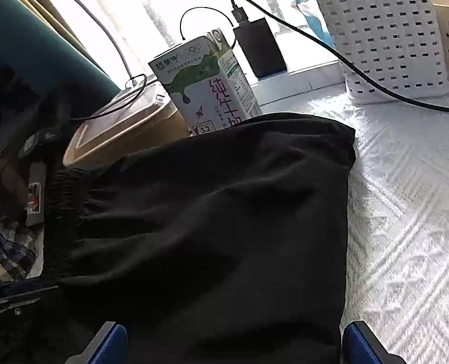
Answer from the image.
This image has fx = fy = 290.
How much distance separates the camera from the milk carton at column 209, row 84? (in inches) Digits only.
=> 11
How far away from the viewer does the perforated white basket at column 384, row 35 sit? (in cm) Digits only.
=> 21
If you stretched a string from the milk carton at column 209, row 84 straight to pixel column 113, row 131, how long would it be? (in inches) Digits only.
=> 6
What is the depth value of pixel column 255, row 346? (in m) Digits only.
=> 0.12
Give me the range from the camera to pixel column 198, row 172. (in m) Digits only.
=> 0.21
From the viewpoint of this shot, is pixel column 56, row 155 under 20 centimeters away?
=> No.
